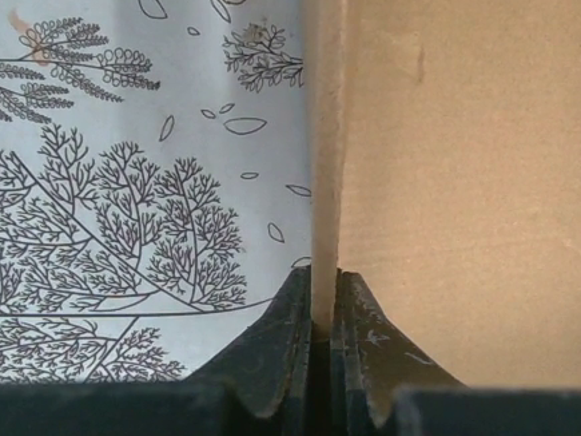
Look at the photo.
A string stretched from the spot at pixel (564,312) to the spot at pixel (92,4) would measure 0.167 meters.
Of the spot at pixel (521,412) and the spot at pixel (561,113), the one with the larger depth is the spot at pixel (561,113).
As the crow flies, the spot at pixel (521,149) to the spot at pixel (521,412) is 0.150 meters.
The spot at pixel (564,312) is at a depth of 0.181 meters.
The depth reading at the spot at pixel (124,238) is 0.163 meters.
